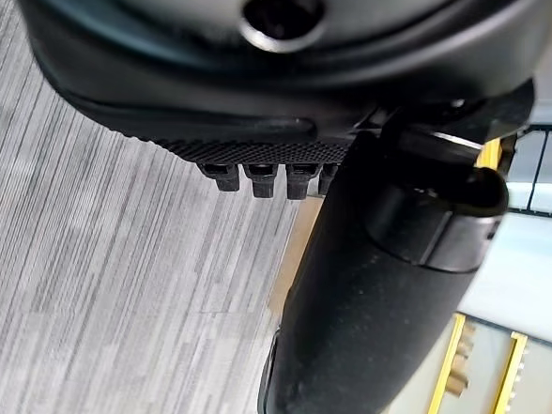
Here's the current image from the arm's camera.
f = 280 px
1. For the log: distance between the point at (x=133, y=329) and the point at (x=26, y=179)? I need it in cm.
43.8 centimeters
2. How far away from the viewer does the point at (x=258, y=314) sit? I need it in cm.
113.8 centimeters
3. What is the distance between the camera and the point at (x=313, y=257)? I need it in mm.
82 millimeters
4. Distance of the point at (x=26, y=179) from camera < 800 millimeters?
yes
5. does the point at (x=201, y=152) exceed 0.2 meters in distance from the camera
no
